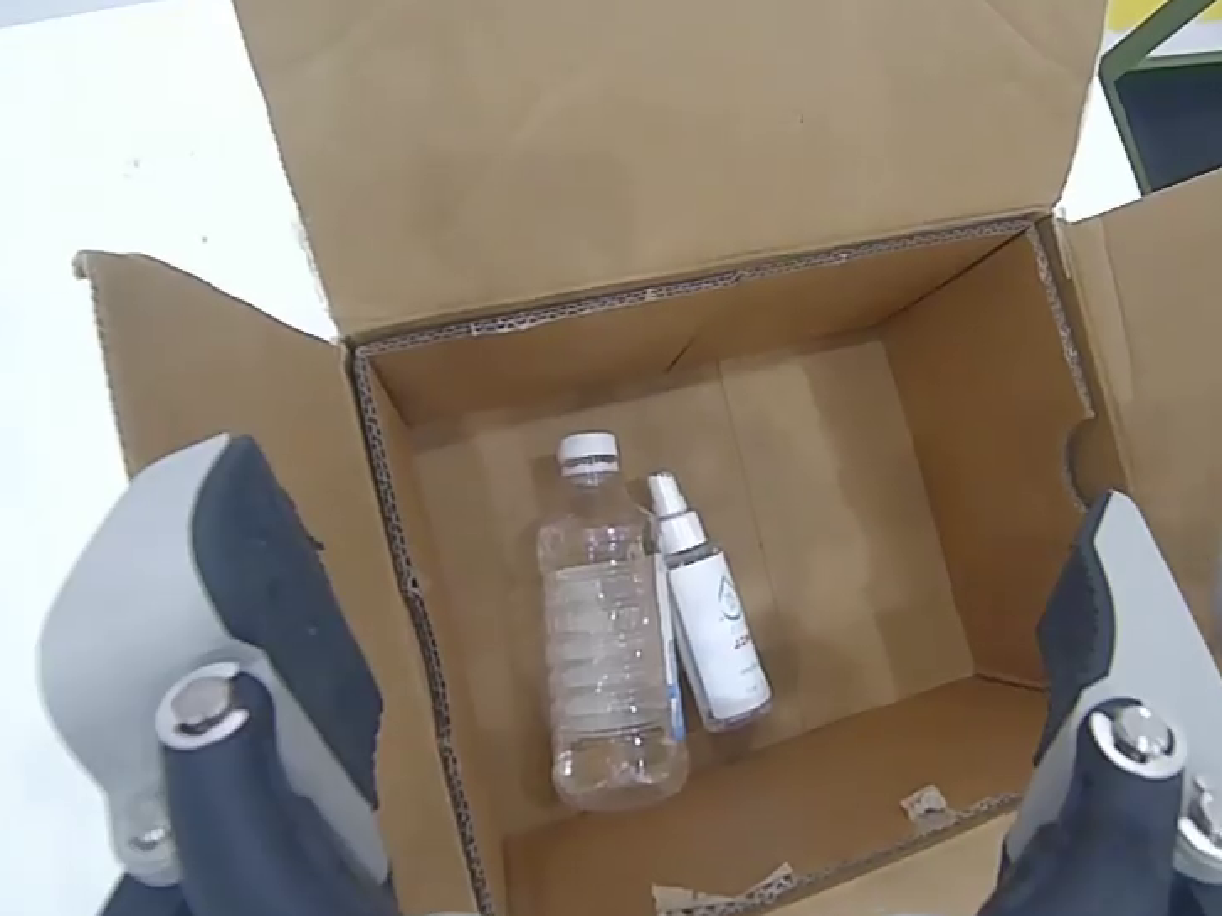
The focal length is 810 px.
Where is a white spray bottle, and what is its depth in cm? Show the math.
Location: (713, 610)
Opposite edges: (657, 473), (741, 726)
Size in pixels = sqrt((741 - 657)^2 + (726 - 473)^2) = 267 px
Real size: about 14.0 cm
Depth = focal length * real size / size in pixels = 810 * 14.0 / 267 = 42.5 cm
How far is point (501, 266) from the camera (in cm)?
28.1
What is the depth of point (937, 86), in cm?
30.0
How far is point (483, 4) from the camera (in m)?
0.24
